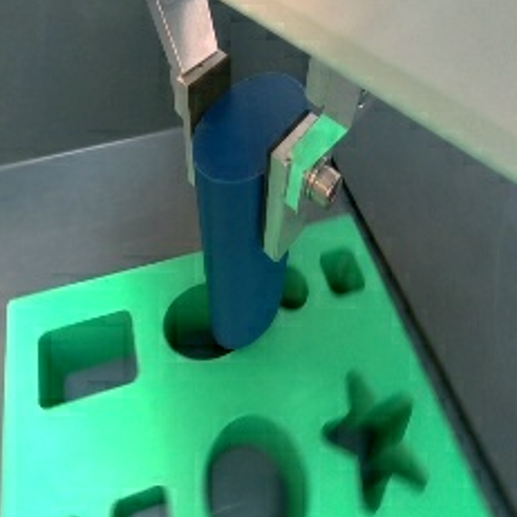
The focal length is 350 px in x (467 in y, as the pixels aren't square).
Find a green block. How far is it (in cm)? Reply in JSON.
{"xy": [336, 370], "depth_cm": 20.2}
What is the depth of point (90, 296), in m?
0.208
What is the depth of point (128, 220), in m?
0.294
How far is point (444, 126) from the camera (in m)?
0.066
